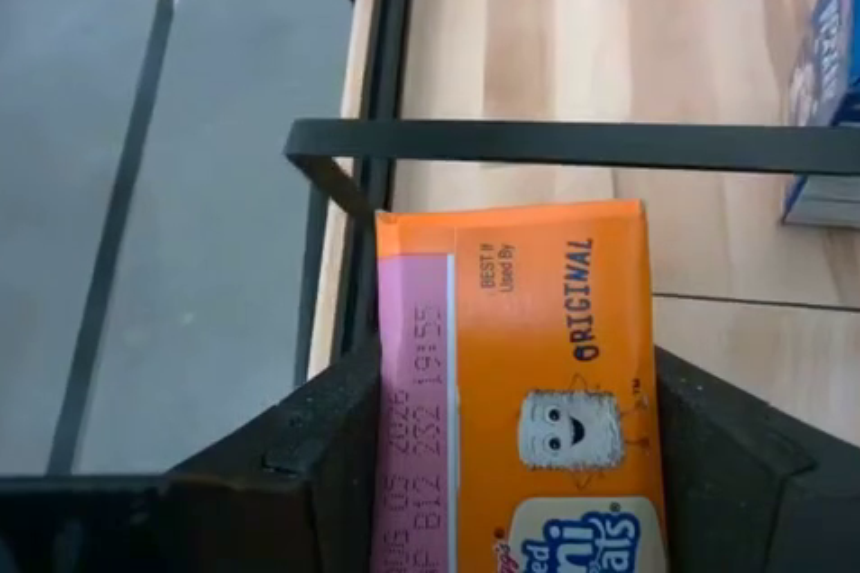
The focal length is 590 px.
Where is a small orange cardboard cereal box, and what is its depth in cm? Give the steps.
Location: (521, 480)
Edge pixels: (383, 386), (655, 386)
Size in the image = 655 − 383 = 272 px
Real size ≈ 3.9 cm
Depth = focal length × real size ÷ size in the image = 590 × 3.9 ÷ 272 = 8.5 cm
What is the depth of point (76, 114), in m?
1.72
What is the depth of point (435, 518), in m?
0.08
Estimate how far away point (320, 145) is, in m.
0.15
